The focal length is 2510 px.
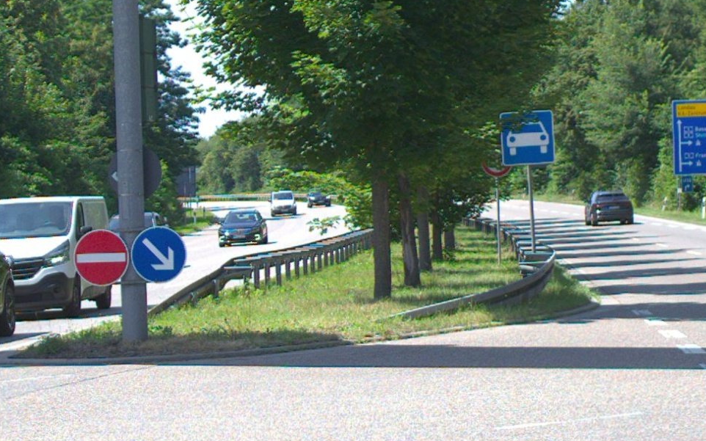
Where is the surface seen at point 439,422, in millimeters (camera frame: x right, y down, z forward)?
(613, 1412, 17750)

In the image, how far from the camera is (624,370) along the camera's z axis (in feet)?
74.5

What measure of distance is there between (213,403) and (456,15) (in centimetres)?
1460

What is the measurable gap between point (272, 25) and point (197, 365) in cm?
943

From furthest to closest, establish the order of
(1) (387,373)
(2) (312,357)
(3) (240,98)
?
1. (3) (240,98)
2. (2) (312,357)
3. (1) (387,373)

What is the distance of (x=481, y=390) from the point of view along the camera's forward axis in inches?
807

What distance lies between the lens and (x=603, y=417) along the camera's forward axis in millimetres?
17939

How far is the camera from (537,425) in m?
17.5

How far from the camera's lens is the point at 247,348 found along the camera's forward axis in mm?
25723

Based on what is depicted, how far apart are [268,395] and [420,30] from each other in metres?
12.6

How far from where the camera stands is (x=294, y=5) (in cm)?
3325

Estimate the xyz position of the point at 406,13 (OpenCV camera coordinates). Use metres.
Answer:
(0.66, -2.56, 31.45)

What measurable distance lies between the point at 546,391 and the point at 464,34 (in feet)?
47.0

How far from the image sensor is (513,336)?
28.5 m

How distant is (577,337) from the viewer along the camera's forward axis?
28.2 metres

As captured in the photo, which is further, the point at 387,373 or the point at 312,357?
the point at 312,357

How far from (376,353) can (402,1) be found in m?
6.94

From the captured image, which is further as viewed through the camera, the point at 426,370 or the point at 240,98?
the point at 240,98

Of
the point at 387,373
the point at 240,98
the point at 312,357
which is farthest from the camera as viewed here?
the point at 240,98

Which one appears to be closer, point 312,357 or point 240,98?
point 312,357

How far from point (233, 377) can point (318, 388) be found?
1823 millimetres

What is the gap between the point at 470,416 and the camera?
59.5 feet

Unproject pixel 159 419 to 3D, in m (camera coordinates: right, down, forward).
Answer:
(-1.39, 1.42, 18.06)
